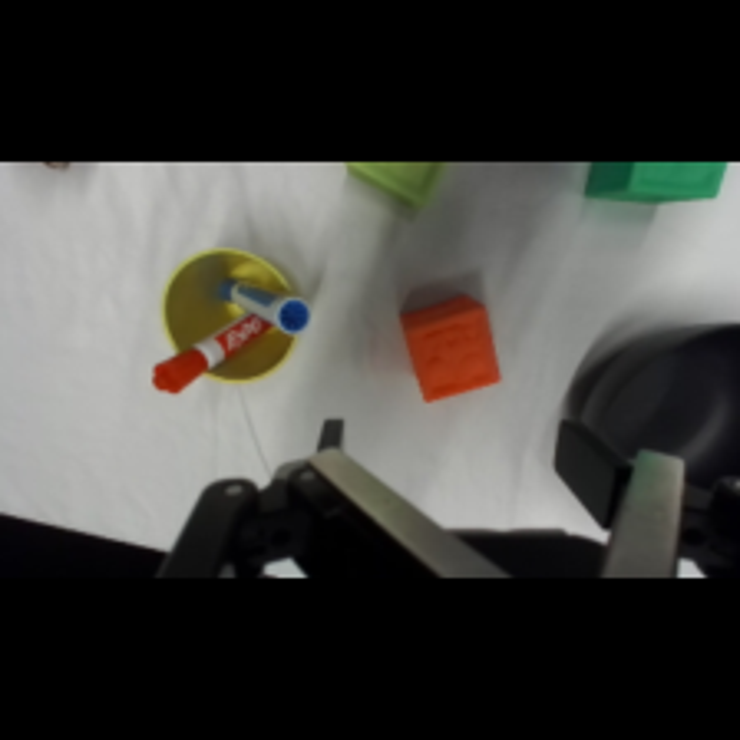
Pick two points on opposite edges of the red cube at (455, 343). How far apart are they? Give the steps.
True span ≈ 5.6 cm
Edges: (412, 355), (491, 333)
Span in pixels = √((491 - 412)² + (355 - 333)²) = 82 px
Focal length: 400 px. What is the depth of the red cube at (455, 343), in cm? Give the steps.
Depth = focal length × true span / span in pixels = 400 × 5.6 / 82 = 27.3 cm
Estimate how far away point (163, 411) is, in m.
0.340
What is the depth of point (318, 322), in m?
0.317
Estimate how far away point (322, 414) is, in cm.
34.4
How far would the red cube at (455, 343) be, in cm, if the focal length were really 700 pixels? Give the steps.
Depth = focal length × true span / span in pixels = 700 × 5.6 / 82 = 47.8 cm
